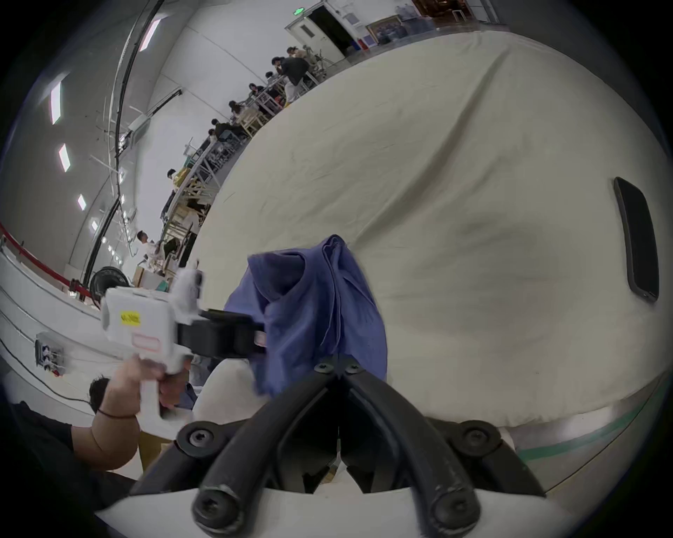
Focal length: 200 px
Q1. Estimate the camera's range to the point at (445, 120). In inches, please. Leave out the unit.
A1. 9.7

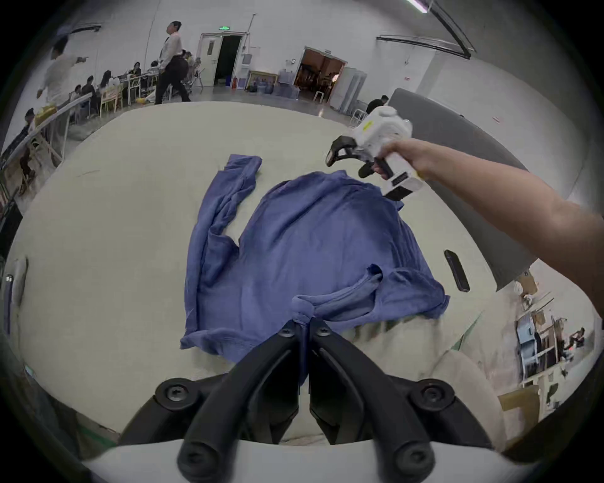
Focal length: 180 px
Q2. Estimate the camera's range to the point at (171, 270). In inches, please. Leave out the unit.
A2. 8.6

